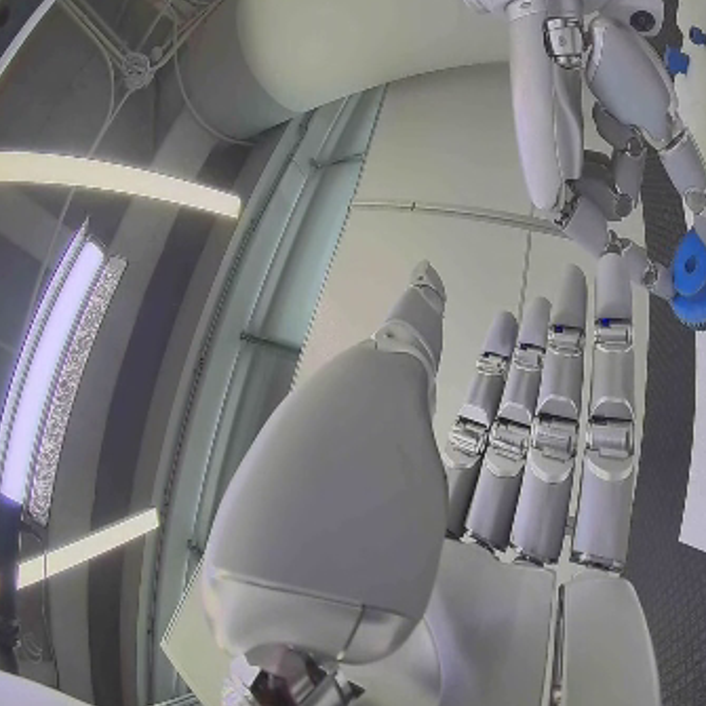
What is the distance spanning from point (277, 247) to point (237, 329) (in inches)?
20.80

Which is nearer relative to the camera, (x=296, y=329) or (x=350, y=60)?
(x=350, y=60)

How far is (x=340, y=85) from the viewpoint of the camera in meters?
1.36

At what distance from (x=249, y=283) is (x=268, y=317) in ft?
0.71

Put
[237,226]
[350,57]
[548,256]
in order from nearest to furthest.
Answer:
1. [548,256]
2. [350,57]
3. [237,226]

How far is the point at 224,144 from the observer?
1.87 metres

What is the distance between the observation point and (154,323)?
5.418 ft

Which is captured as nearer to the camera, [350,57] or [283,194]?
[350,57]

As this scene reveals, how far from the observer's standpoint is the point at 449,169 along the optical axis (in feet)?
3.59

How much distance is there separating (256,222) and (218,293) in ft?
1.44

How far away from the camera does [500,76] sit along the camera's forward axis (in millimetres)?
1100

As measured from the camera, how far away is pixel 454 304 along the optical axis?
0.95 meters

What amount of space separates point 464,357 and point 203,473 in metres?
1.70

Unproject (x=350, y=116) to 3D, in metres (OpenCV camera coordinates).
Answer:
(-0.071, -1.496, 1.999)

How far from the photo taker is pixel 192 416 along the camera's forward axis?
1597mm

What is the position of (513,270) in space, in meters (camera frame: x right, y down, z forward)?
(0.553, -0.242, 0.878)

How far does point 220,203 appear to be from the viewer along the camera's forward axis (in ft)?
4.55
